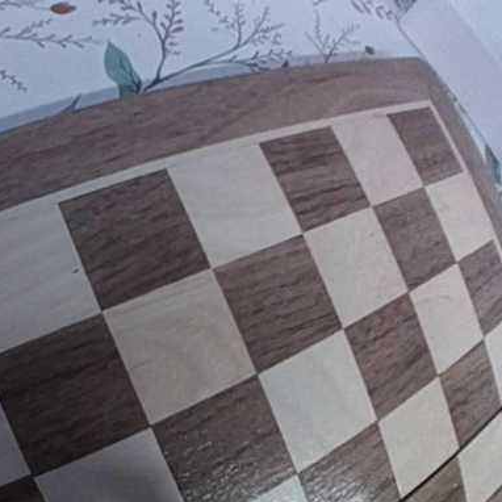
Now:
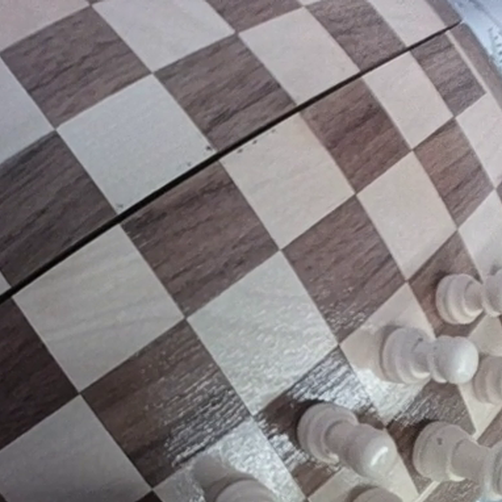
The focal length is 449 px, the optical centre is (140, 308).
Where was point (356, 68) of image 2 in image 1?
[457, 446]
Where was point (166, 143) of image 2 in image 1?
out of view
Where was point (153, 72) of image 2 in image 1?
[297, 473]
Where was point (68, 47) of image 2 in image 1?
[226, 435]
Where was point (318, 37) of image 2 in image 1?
[439, 415]
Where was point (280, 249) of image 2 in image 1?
out of view
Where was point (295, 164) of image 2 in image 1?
out of view
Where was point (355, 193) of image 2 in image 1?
out of view
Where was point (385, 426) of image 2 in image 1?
out of view
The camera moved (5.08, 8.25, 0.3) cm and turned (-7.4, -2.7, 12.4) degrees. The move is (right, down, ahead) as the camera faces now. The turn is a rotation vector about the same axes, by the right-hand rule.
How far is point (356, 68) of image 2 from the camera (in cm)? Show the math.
Same point in image 1: (457, 446)
Lens distortion: too large to triangulate
Depth ≈ 11.7 cm
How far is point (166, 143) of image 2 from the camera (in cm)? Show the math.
Same point in image 1: out of view, so can't triangulate
Depth ≈ 10.8 cm
